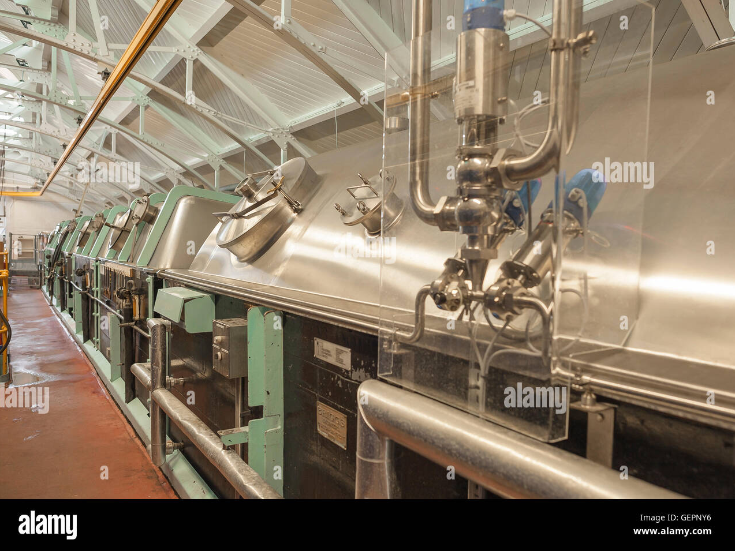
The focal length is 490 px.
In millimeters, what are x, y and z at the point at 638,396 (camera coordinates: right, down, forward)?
(353, 158, 646)

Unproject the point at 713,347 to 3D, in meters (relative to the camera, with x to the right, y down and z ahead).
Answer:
(0.56, 0.12, 0.80)

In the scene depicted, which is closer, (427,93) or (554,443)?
(554,443)

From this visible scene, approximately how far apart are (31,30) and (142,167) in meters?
5.45

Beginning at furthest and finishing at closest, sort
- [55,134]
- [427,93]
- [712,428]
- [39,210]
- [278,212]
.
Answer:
1. [39,210]
2. [55,134]
3. [278,212]
4. [427,93]
5. [712,428]

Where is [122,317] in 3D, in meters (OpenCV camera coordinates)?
(-1.59, 0.27, 3.19)

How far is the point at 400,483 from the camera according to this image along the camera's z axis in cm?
98

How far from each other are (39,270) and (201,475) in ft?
40.0

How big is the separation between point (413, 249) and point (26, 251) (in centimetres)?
1902

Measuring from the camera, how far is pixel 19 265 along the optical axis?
14961mm

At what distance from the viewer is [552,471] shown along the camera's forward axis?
0.60m

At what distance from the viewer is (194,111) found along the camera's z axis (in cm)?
575

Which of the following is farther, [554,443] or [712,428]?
[554,443]

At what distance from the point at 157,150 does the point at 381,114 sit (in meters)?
5.09

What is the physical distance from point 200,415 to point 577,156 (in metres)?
1.98

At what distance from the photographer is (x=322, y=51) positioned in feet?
13.1

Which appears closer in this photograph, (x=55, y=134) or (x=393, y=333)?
(x=393, y=333)

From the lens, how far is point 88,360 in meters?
4.89

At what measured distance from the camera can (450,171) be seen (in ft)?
2.98

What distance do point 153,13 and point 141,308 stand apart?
1.62 metres

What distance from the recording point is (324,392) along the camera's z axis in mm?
1407

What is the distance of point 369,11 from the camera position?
3592 mm

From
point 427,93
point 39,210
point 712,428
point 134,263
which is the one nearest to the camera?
point 712,428
